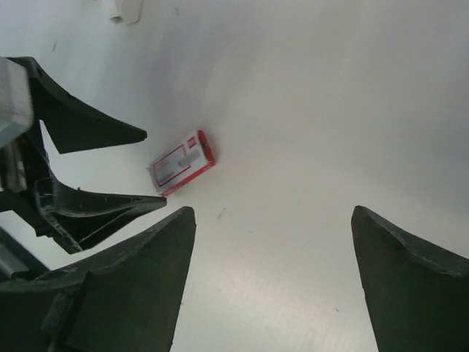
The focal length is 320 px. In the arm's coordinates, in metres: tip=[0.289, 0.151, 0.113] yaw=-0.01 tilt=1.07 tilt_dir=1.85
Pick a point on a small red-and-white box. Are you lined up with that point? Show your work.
Small red-and-white box: pixel (186, 161)
Going straight down, the gripper lands at: (337, 211)
Error right in the image ~ -0.139 m
Error up in the image ~ 0.047 m
Image right, in the arm's axes = (cos(yaw), sin(yaw)) = (cos(-0.01), sin(-0.01)) = (1.000, -0.010)
Image up, in the arm's axes = (-sin(yaw), cos(yaw)) = (0.010, 1.000)
Move = error right * image right + error up * image up = -0.139 * (1.000, -0.010) + 0.047 * (0.010, 1.000) = (-0.139, 0.048) m
Target = tip + move = (0.289, 0.151) + (-0.139, 0.048) = (0.150, 0.199) m
Length of the move = sqrt((-0.139)**2 + 0.048**2) = 0.147 m
Lined up (within 0.02 m)? 0.147 >= 0.02, so no
